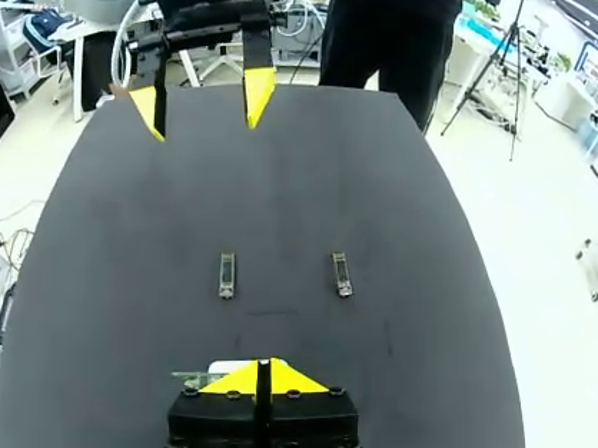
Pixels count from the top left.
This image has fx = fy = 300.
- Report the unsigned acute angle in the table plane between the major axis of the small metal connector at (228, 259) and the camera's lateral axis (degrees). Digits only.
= 88
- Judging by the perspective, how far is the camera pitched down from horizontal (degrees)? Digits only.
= 53
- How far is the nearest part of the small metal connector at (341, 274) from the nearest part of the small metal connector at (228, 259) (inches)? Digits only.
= 4
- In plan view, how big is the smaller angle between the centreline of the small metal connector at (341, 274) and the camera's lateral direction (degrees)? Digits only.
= 82
